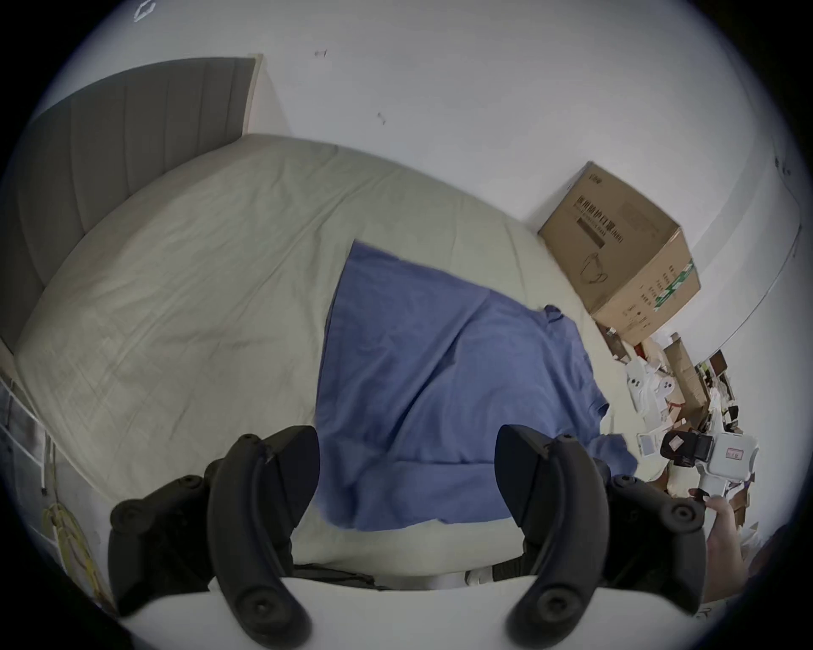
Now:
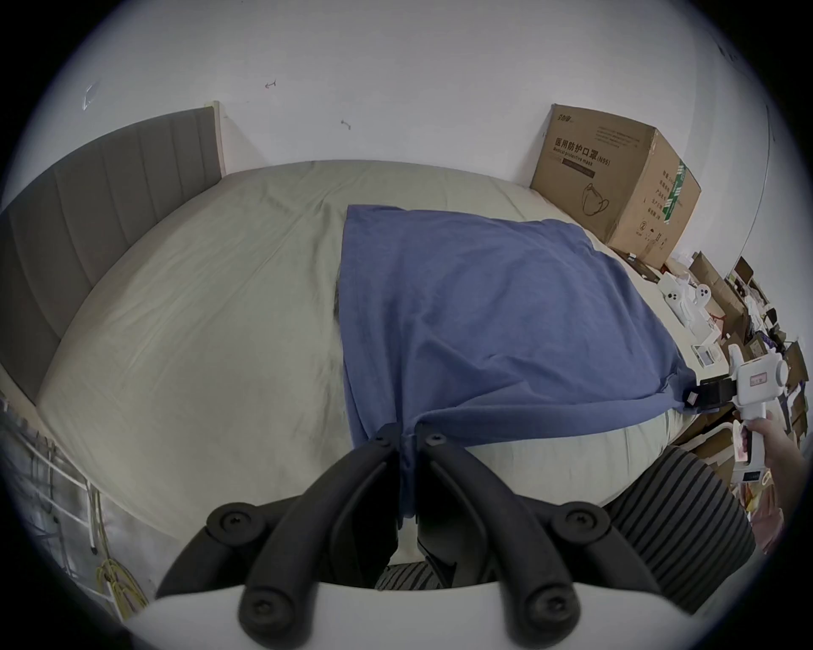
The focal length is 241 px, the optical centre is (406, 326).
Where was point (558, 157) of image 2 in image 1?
[575, 214]
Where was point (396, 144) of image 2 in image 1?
[424, 153]
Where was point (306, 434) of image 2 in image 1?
hidden
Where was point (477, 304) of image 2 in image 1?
[450, 381]
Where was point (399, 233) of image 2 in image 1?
[400, 280]
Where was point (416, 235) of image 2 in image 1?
[415, 285]
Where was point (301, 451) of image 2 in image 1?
hidden
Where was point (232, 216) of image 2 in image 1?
[240, 198]
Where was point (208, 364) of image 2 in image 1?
[201, 388]
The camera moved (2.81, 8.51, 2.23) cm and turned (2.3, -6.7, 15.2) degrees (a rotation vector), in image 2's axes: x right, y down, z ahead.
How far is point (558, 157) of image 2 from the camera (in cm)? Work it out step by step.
Same point in image 1: (575, 214)
Lens distortion: too large to triangulate
Depth by eye ≈ 77.1 cm
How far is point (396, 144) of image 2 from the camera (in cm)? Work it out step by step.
Same point in image 1: (424, 153)
Lens distortion: too large to triangulate
Depth by eye ≈ 84.6 cm
